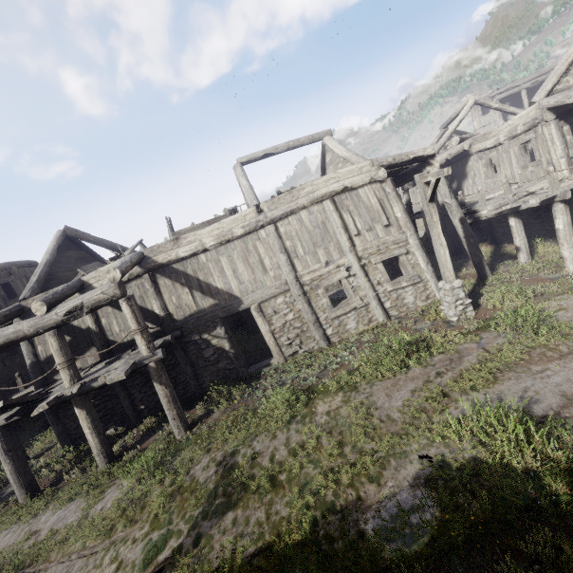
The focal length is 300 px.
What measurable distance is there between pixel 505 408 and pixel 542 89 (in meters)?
13.3

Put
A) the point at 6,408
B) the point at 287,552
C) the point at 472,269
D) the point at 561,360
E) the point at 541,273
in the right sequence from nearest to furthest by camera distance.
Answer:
the point at 287,552 → the point at 561,360 → the point at 6,408 → the point at 541,273 → the point at 472,269

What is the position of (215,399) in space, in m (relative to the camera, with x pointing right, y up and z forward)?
(-2.46, -3.94, 10.75)

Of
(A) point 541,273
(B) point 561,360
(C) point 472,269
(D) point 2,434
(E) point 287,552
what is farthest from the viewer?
(C) point 472,269

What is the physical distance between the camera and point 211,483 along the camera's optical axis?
6.78 meters

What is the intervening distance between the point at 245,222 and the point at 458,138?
517 inches

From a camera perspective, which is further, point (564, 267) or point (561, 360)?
point (564, 267)

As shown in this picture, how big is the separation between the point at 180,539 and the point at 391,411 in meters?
4.76

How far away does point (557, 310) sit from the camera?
315 inches

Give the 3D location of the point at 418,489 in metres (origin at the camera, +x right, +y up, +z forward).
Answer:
(2.11, -3.23, 4.85)

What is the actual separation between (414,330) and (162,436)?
8768 millimetres

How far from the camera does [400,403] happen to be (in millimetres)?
6869

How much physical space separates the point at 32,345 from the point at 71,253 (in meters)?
5.99

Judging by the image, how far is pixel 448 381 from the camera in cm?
688

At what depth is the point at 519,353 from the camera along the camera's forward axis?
688 cm

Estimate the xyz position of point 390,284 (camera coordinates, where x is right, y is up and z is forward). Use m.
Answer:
(3.98, 0.10, 11.53)

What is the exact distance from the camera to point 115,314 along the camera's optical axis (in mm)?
11034

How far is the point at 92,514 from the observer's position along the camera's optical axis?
718cm

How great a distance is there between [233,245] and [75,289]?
5473 mm

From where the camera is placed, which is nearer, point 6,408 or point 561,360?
point 561,360

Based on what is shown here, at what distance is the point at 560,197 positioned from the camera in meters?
9.43

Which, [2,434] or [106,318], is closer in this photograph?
[2,434]

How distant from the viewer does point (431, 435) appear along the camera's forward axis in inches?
222
